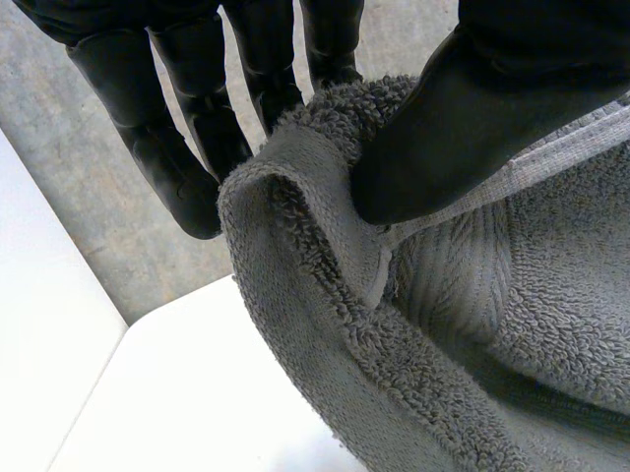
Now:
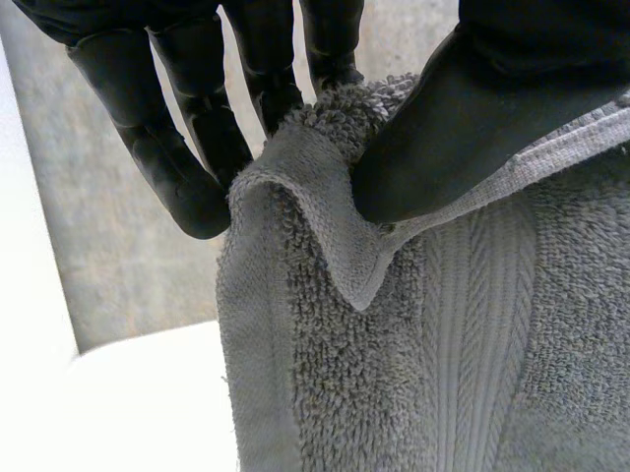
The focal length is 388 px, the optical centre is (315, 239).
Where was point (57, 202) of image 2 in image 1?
[58, 189]
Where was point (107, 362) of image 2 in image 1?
[153, 329]
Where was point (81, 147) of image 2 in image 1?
[60, 126]
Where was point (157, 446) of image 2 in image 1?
[213, 400]
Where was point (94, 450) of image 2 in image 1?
[158, 413]
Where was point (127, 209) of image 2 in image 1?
[127, 180]
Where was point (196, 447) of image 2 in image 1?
[247, 395]
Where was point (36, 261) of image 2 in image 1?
[57, 251]
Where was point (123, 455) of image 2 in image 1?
[184, 413]
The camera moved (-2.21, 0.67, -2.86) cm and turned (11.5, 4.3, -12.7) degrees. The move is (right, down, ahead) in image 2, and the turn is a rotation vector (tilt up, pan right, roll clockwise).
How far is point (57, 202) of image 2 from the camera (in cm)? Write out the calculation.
Match in image 1: (58, 189)
Lens distortion: small
Corrected for the turn = (58, 189) rotated by (-11.5, -4.3, 12.7) degrees = (30, 206)
Disparity in x = 30 − 57 = -27 px
Pixels from centre = 30 − 315 = -285 px
Depth = (focal length × move right − pixels from centre × move ahead) ÷ disparity = (388 × (-2.21) − (-285) × (-2.86)) ÷ (-27) = (-857.48 − 815.1) ÷ (-27) = -1672.58 ÷ (-27) = 61.9 cm
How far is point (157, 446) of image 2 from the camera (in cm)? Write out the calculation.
Match in image 1: (213, 400)
Lens distortion: small
Corrected for the turn = (213, 400) rotated by (-11.5, -4.3, 12.7) degrees = (121, 472)
Disparity in x = 121 − 157 = -36 px
Pixels from centre = 121 − 315 = -194 px
Depth = (focal length × move right − pixels from centre × move ahead) ÷ disparity = (388 × (-2.21) − (-194) × (-2.86)) ÷ (-36) = (-857.48 − 554.84) ÷ (-36) = -1412.32 ÷ (-36) = 39.2 cm
